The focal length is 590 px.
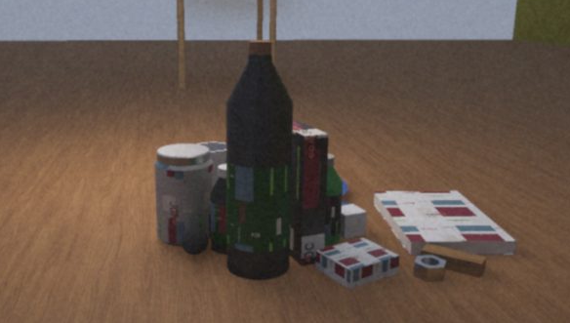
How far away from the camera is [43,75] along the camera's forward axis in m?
2.731

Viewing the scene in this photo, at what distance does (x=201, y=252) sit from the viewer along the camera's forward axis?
84.7 cm

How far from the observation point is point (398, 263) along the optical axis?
81.1 centimetres

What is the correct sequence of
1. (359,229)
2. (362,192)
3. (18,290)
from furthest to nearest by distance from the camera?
(362,192) > (359,229) > (18,290)

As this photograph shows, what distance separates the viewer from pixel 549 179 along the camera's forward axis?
4.150ft

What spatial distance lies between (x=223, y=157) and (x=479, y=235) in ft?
1.383

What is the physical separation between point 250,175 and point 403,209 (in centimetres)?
35.7

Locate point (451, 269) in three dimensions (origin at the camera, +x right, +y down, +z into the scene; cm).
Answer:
(22.9, 15.0, 82.8)

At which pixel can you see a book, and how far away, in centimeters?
[441,222], 94.3 centimeters

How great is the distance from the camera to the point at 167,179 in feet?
2.788

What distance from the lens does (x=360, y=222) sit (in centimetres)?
93.2

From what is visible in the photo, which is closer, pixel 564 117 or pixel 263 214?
pixel 263 214

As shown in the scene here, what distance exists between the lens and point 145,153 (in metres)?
1.394

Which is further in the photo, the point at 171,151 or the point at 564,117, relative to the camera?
the point at 564,117

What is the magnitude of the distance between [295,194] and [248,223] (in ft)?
0.302

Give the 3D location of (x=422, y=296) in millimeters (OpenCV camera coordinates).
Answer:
(173, 170, 757)

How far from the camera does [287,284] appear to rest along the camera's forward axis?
2.543 ft

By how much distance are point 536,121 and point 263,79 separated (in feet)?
4.553

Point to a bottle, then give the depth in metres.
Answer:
[259, 169], 0.743 metres

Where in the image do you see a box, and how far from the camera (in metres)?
[357, 262], 0.781 metres

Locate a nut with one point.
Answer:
[429,268]
